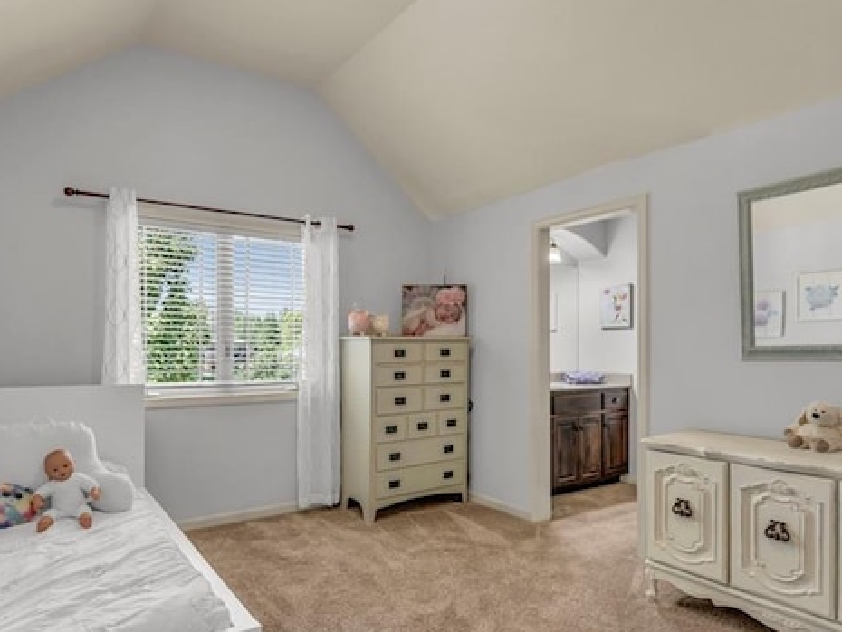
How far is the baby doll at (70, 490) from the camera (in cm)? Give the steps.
Edges: (51, 450), (51, 527)
Physical span ~ 31.5 cm
Apparent span = 527 - 450 = 77 px
Focal length ~ 580 px
Depth = focal length * physical span / apparent span = 580 * 31.5 / 77 = 237.3 cm
